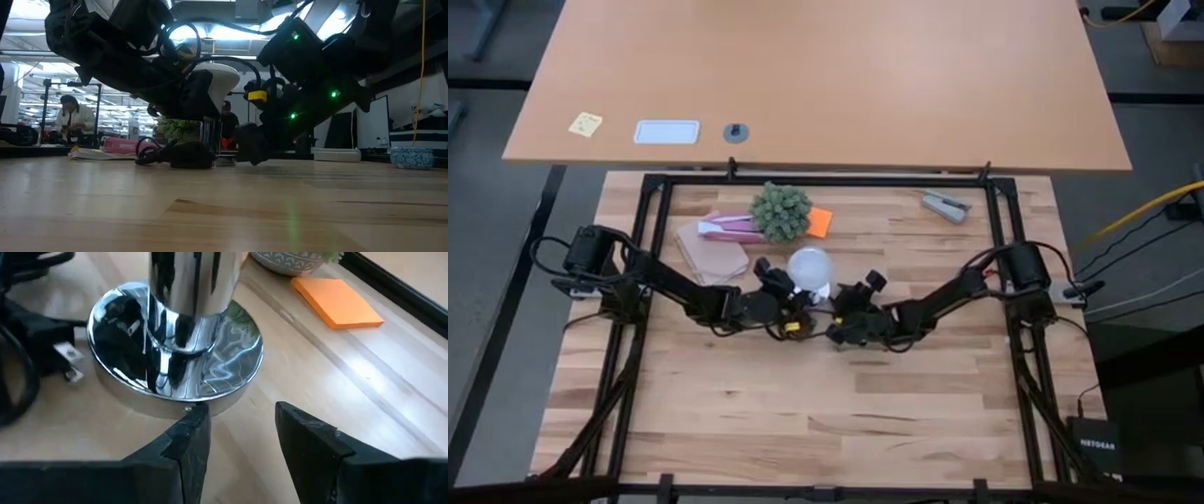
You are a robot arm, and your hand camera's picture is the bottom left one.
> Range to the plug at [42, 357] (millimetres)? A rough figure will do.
107 millimetres
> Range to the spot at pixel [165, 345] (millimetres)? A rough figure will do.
112 millimetres
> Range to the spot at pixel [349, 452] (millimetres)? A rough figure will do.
61 millimetres
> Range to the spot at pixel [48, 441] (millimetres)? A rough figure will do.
94 millimetres
